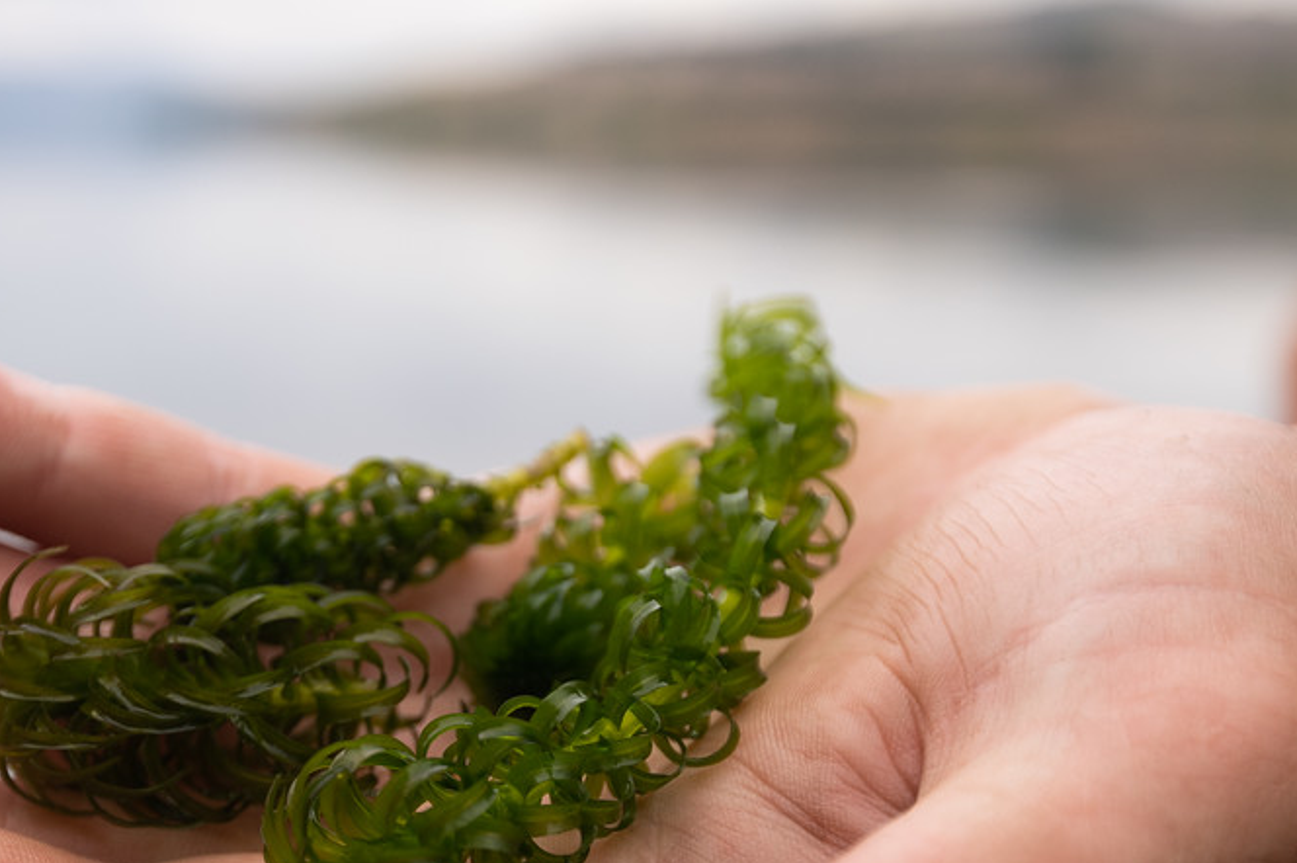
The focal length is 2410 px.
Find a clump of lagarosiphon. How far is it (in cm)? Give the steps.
Location: (356, 662)
Edge pixels: (38, 801), (850, 520)
Span in the image = √((850 - 38)² + (801 - 520)²) = 859 px
Actual span ≈ 7.0 cm
Distance = focal length × actual span / span in the image = 2410 × 7.0 / 859 = 19.6 cm
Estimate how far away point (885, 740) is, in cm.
16.5
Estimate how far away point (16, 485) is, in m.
0.217
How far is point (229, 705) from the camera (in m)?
0.194
